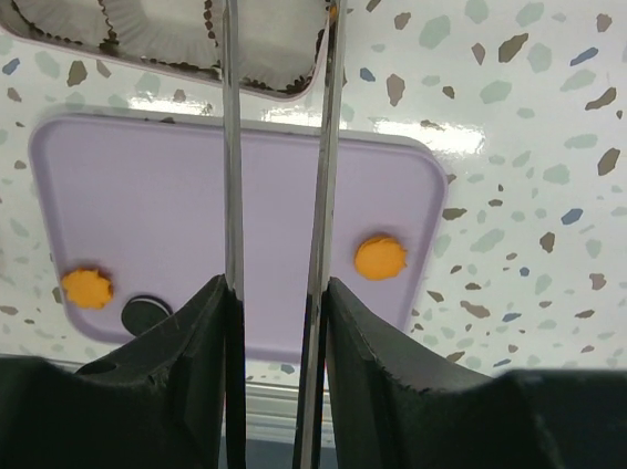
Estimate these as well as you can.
In the frame, the yellow-orange cookie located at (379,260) relative to the lavender tray located at (131,189) is on the right.
The way the lavender tray located at (131,189) must go, vertically in the frame, to land at the yellow-orange cookie is down.
